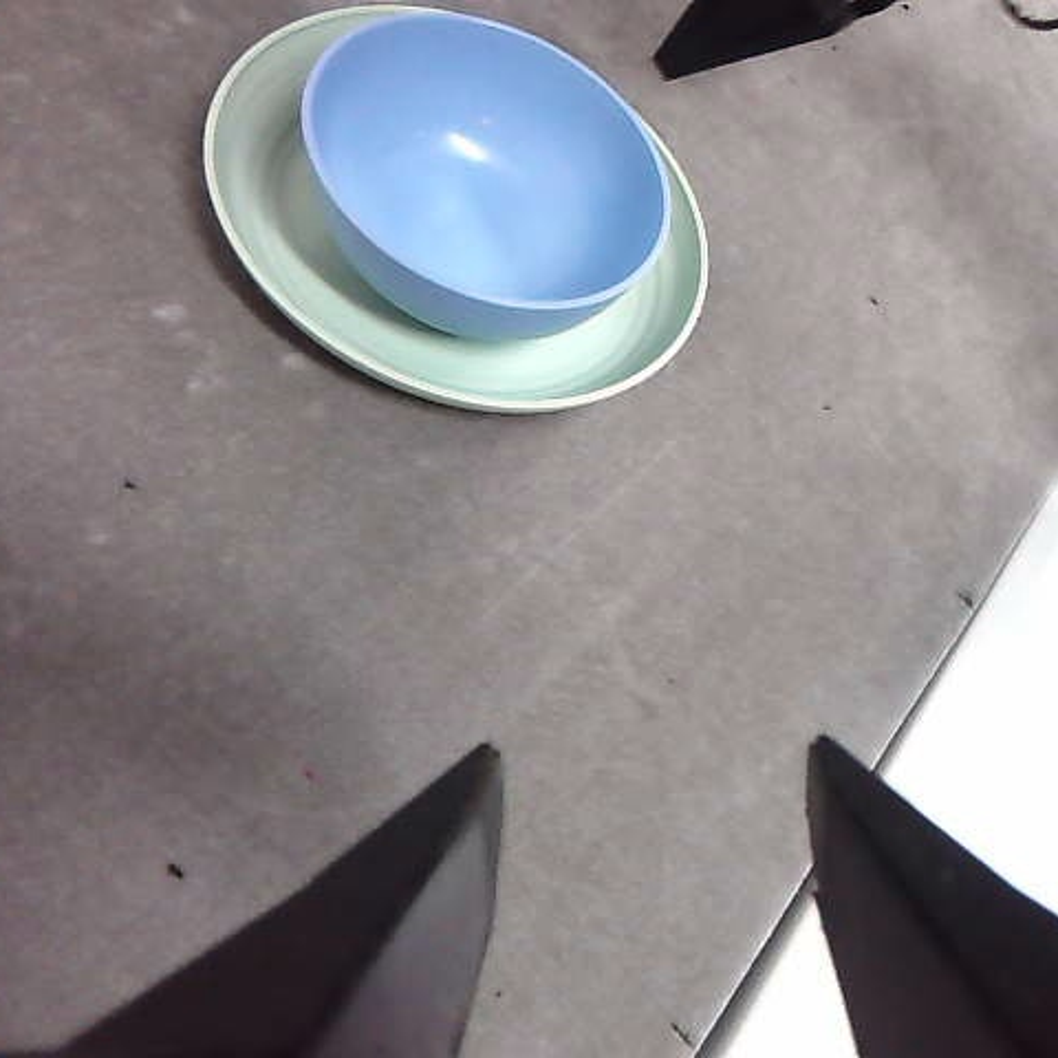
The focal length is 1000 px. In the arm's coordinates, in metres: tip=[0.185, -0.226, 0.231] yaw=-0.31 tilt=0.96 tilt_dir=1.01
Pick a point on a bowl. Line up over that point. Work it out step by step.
Bowl: pixel (490, 166)
Spot straight below the gripper: (423, 996)
Offset right in the picture ≈ -0.016 m (measured in the arm's xy plane; from this camera angle, the point appears right of the landing spot)
Offset up in the picture ≈ 0.314 m
Picture right, in the arm's axes = (cos(yaw), sin(yaw)) = (cos(-0.31), sin(-0.31)) = (0.952, -0.305)
Picture up, in the arm's axes = (-sin(yaw), cos(yaw)) = (0.305, 0.952)
Move = offset right * picture right + offset up * picture up = -0.016 * (0.952, -0.305) + 0.314 * (0.305, 0.952) = (0.081, 0.304) m
New position = tip + move = (0.185, -0.226) + (0.081, 0.304) = (0.266, 0.078) m
Length of the move = sqrt(0.081^2 + 0.304^2) = 0.315 m
Lined up before moving (within 0.02 m)? 0.315 >= 0.02, so no
